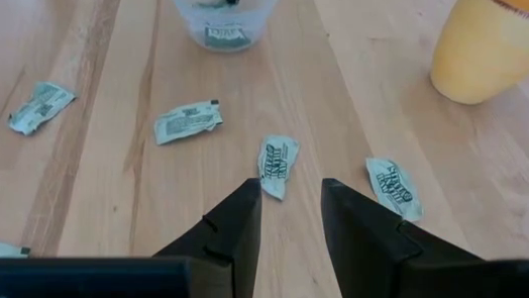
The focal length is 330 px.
Measured from the fingertips, the orange cup is 24.2 cm away.
In the left-right direction, the green-white paper packet near <392, 184> is displaced from the claw by 9.3 cm right.
Relative to the gripper, the pale green packet near <53, 97> is on the left.
Measured along the approach axis, the fingertips are short of the green-white paper packet near <392, 184> by 12.9 cm.
Measured at the fingertips, my distance to the small packet near <280, 147> is 15.8 cm.
